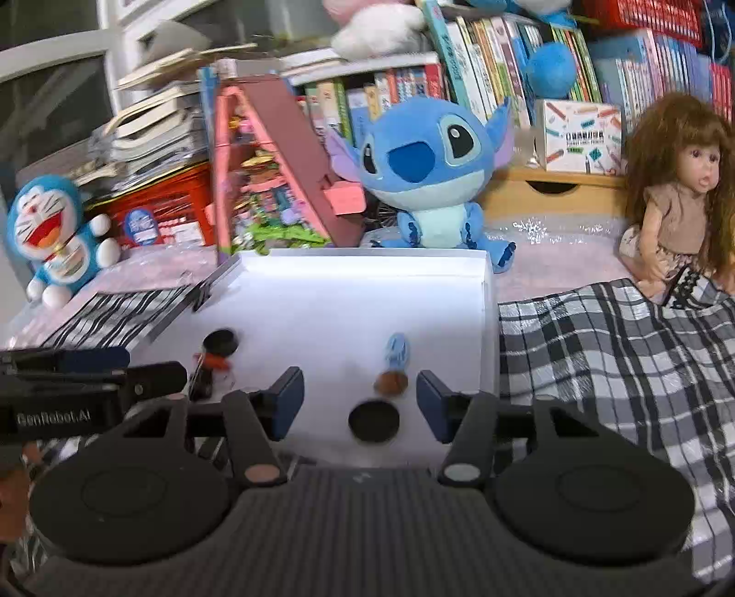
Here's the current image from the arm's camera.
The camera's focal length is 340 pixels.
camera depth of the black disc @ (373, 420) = 21.1 centimeters
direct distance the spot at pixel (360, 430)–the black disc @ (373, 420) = 1.1 centimeters
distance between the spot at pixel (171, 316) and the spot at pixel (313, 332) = 15.2 centimeters
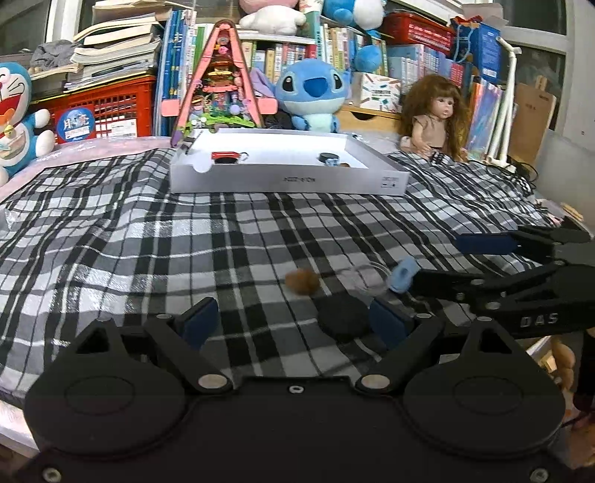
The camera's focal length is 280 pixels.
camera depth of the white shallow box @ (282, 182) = 30.7 centimeters
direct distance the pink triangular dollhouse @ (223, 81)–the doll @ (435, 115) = 49.5 centimeters
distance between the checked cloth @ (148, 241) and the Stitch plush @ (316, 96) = 41.3 centimeters
